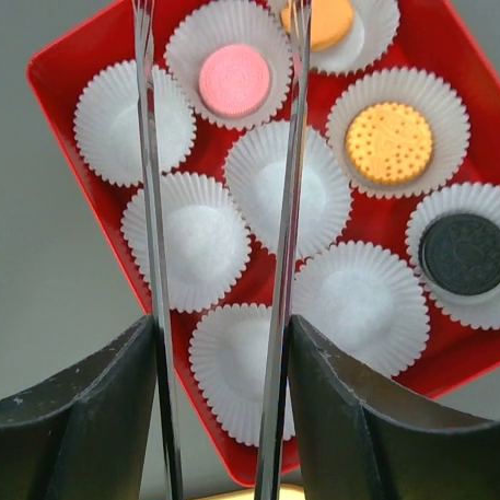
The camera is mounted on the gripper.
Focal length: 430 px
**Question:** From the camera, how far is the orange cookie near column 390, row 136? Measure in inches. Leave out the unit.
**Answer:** 9.6

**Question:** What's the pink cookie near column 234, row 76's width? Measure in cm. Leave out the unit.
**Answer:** 4.2

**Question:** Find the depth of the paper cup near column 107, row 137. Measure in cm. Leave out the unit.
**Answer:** 25.5

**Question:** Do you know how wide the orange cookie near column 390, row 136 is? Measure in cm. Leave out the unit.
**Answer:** 4.8

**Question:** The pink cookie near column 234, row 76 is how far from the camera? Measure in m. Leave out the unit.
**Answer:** 0.254

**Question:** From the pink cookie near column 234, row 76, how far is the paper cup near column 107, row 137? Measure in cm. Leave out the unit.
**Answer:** 8.4

